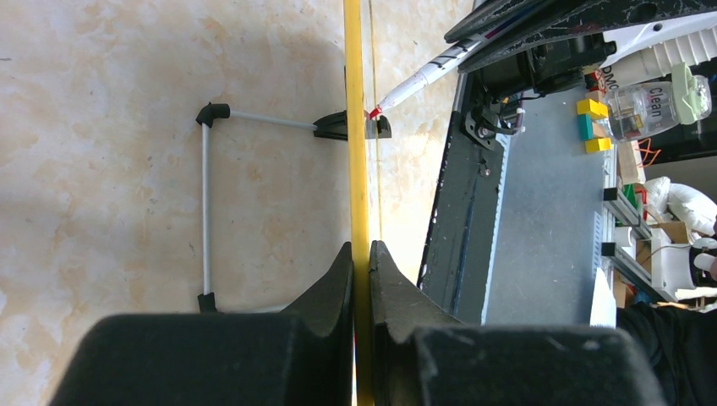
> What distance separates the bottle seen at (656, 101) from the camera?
About 745 millimetres
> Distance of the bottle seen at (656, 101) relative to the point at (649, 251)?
About 387 millimetres
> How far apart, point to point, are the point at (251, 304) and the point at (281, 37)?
About 222 millimetres
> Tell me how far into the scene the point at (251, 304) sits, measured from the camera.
About 275 millimetres
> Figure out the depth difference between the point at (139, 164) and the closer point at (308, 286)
About 140 millimetres
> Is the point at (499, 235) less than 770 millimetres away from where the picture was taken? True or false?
True
